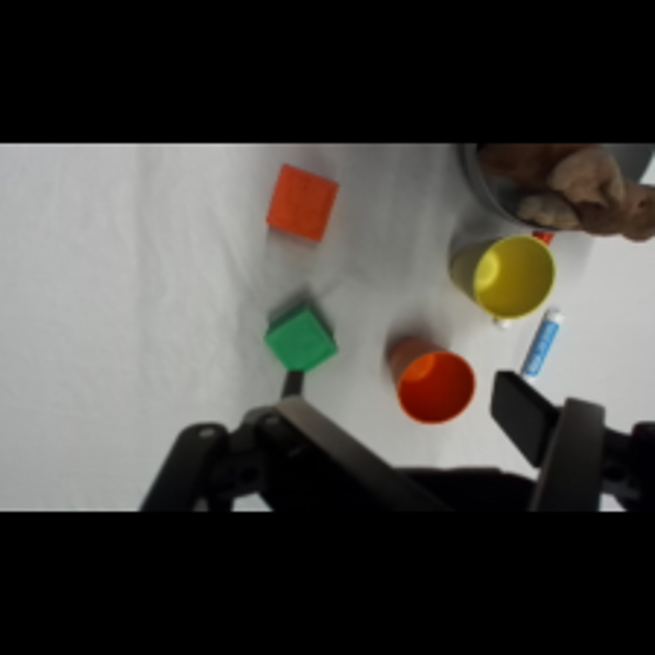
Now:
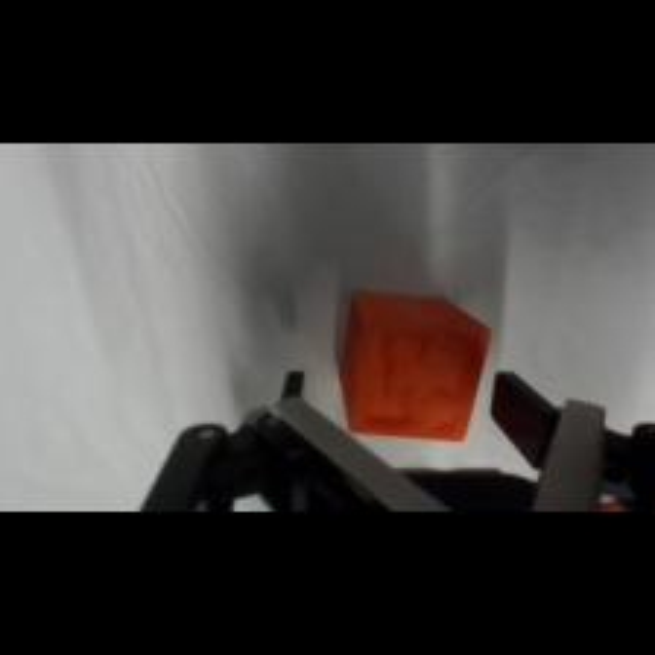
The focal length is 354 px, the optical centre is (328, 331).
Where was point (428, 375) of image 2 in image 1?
[306, 202]
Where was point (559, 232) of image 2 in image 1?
[392, 166]
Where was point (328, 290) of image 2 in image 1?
[271, 168]
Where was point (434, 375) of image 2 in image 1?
[309, 203]
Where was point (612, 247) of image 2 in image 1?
[418, 180]
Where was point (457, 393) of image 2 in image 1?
[319, 215]
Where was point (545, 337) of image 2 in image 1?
[381, 223]
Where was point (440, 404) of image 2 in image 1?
[310, 220]
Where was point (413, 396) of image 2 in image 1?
[298, 212]
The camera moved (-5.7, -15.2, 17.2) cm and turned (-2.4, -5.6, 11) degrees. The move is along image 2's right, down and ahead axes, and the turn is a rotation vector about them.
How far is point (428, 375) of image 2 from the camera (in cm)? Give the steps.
Same point in image 1: (306, 202)
Lens distortion: small
With the camera's turn undone = (306, 202) rotated by (2.4, 5.6, -11) degrees = (314, 189)
Disparity in y = 189 - 375 = -186 px
Pixels from centre = 189 - 331 = -142 px
Depth = (focal length * move down - pixels from centre * move ahead) / disparity = (354 * (-15.2) - (-142) * 17.2) / (-186) = (-5380.8 - (-2442.4)) / (-186) = -2938.4 / (-186) = 15.8 cm
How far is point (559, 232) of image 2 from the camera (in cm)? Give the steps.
Same point in image 1: (392, 166)
Lens distortion: small
With the camera's turn undone = (392, 166) rotated by (2.4, 5.6, -11) degrees = (394, 131)
Disparity in x = 394 - 559 = -165 px
Pixels from centre = 394 - 328 = 66 px
Depth = (focal length * move right - pixels from centre * move ahead) / disparity = (354 * (-5.7) - 66 * 17.2) / (-165) = (-2017.8 - 1135.2) / (-165) = -3153 / (-165) = 19.1 cm
